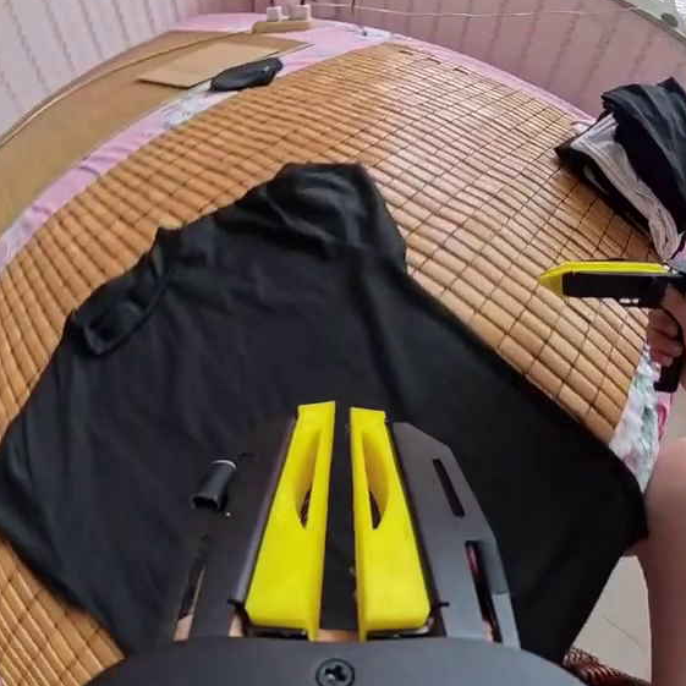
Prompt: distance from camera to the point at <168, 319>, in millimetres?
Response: ~399 mm

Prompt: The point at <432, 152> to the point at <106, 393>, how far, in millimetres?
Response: ~642 mm

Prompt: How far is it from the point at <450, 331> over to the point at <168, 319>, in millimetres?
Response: ~340 mm

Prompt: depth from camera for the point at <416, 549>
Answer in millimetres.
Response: ~67 mm

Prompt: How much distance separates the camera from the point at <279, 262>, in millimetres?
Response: ~432 mm

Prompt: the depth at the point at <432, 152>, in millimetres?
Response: ~580 mm

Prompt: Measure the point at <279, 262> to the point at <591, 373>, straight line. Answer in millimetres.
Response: ~411 mm

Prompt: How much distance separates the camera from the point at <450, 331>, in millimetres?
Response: ~382 mm

